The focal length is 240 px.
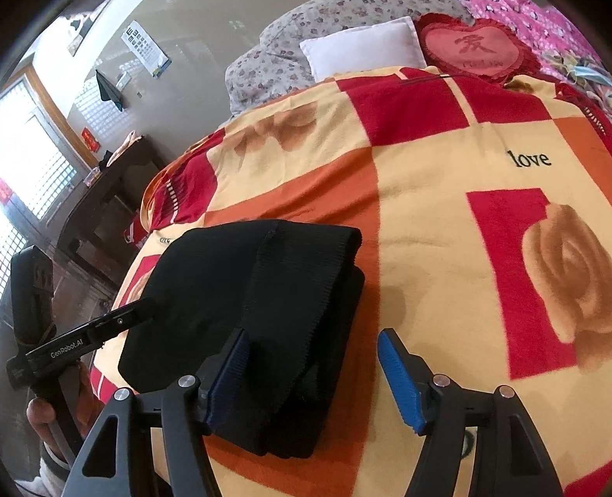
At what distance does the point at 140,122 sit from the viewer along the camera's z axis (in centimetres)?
129.0

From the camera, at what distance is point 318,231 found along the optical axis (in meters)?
0.14

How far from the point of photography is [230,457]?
0.11 meters

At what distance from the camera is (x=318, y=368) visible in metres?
0.10

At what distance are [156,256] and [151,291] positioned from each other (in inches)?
7.82

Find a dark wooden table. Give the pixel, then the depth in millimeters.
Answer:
(109,198), 1574 millimeters

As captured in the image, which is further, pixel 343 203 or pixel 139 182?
pixel 139 182

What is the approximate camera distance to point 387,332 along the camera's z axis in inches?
4.15

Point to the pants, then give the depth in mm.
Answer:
[269,291], 134 mm

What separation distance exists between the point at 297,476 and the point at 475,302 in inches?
6.08

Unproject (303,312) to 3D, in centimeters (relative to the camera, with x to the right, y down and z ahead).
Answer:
(-0.1, 3.2, 11.8)

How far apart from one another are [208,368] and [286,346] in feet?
0.14

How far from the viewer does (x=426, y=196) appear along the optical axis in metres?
0.19

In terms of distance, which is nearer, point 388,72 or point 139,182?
point 388,72

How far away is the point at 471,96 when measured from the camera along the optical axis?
0.19 meters

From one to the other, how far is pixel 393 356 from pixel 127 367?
0.740 ft

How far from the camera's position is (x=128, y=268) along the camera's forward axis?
1.26 metres

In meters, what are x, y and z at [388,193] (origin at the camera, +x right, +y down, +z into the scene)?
(0.075, -0.052, 0.208)
